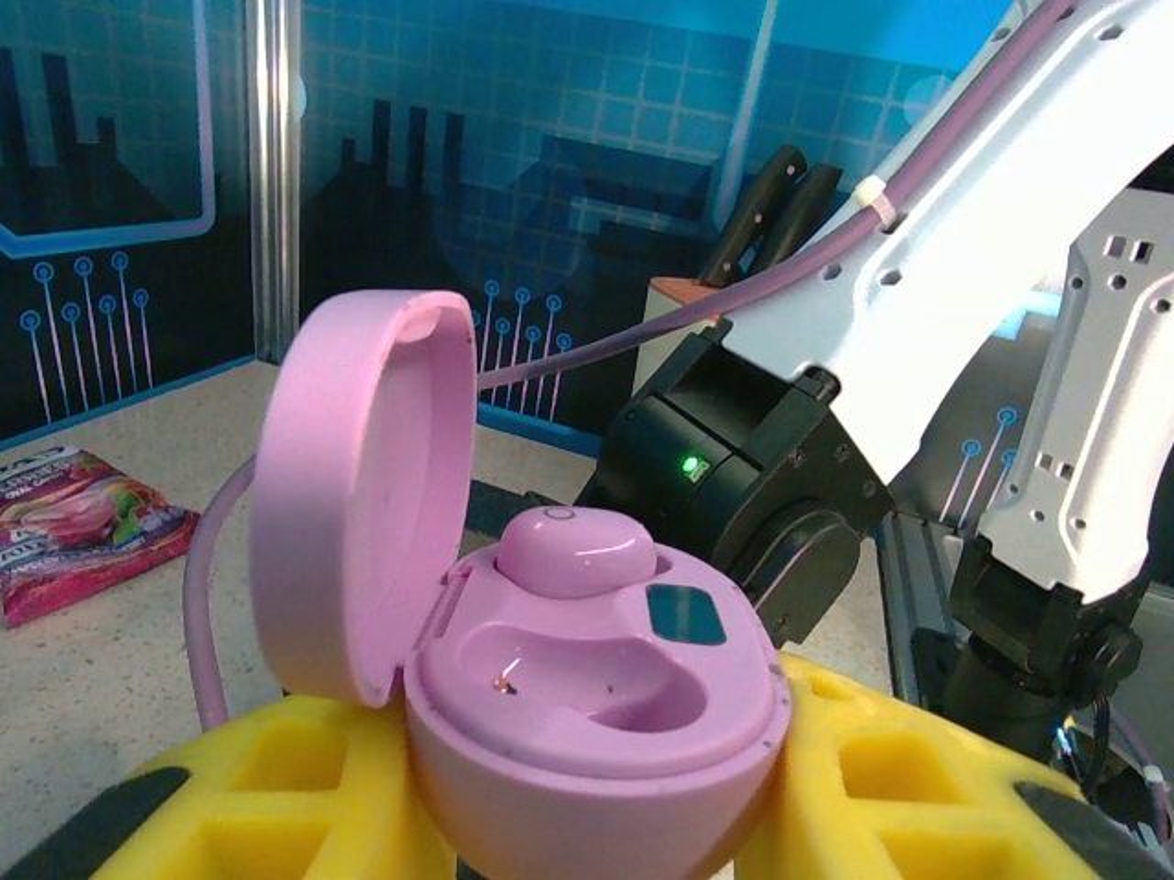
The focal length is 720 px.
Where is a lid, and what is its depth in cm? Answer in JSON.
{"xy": [406, 475], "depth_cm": 8.3}
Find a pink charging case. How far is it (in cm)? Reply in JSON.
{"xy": [593, 679], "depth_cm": 7.3}
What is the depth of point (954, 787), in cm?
6.0
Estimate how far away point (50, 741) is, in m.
0.348
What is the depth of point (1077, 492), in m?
0.336
